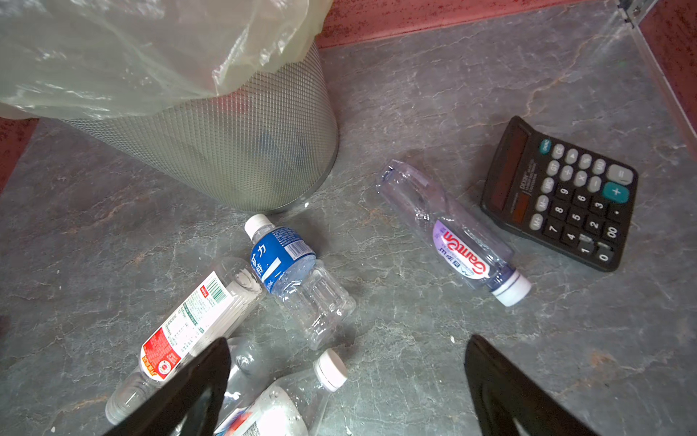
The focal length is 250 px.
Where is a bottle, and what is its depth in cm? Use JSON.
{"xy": [470, 247], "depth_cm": 23.7}
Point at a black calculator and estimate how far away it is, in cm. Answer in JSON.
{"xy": [560, 193], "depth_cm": 26.3}
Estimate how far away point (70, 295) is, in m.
0.38
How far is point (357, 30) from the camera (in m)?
0.43
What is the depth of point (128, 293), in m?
0.36
